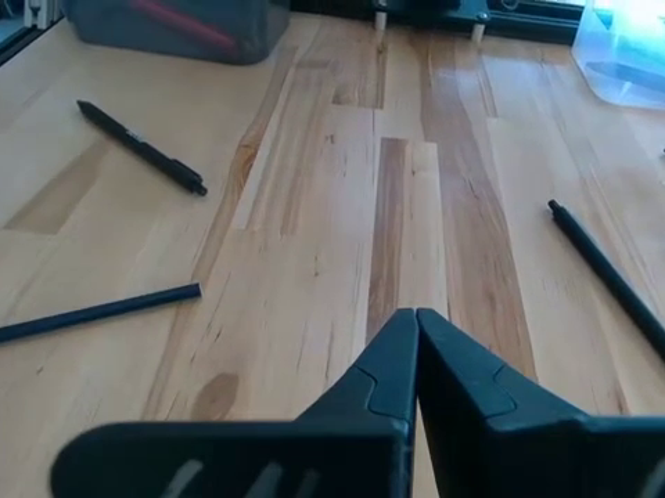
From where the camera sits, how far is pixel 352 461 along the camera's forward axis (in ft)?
0.117

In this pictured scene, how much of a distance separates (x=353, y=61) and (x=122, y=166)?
235mm

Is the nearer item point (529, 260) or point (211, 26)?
point (529, 260)

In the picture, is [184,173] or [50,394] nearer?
[50,394]

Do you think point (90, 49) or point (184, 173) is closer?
point (184, 173)

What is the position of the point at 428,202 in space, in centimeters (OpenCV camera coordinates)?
(6.6, -3.2, 30.1)

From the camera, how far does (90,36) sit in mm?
420

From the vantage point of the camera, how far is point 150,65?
406mm

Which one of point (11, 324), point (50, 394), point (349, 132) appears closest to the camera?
point (50, 394)

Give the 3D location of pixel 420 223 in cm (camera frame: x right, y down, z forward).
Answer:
(5.8, -1.7, 28.7)

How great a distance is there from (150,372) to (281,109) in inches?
9.13

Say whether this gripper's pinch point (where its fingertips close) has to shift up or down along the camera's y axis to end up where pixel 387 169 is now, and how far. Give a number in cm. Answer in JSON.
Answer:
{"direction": "up", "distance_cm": 7.6}

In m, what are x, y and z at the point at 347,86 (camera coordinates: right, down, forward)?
(0.014, -0.144, 0.398)

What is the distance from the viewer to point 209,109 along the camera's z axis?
0.363 m

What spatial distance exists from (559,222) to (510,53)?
259mm

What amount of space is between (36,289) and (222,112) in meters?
0.185

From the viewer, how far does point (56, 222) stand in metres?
0.278

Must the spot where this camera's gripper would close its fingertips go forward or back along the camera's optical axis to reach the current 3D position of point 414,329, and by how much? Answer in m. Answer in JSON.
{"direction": "back", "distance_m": 0.018}

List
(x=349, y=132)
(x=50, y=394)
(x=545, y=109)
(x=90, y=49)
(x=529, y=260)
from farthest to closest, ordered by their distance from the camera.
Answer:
(x=90, y=49), (x=545, y=109), (x=349, y=132), (x=529, y=260), (x=50, y=394)

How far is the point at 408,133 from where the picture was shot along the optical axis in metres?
0.354

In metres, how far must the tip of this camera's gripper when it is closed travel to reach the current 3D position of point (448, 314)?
0.141

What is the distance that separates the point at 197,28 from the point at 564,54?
0.375 meters

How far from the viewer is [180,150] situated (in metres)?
0.328

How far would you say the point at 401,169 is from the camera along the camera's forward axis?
323 millimetres

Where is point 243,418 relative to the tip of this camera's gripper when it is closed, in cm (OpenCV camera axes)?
(-6.0, 5.6, 9.5)

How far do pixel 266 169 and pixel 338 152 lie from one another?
55mm

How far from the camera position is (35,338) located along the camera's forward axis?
0.745 feet
